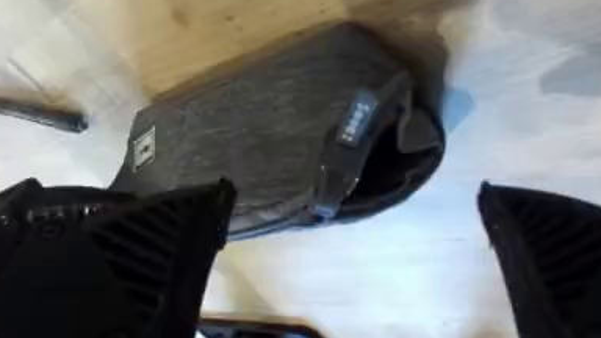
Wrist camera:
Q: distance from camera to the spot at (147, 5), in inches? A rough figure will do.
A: About 13 in.
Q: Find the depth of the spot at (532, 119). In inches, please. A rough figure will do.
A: About 10 in.
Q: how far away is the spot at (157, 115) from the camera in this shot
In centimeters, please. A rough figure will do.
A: About 35 cm.
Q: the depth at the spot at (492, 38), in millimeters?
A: About 227 mm.
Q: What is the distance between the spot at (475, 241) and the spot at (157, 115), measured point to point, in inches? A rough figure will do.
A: About 8 in.
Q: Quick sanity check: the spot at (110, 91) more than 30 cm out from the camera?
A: Yep.
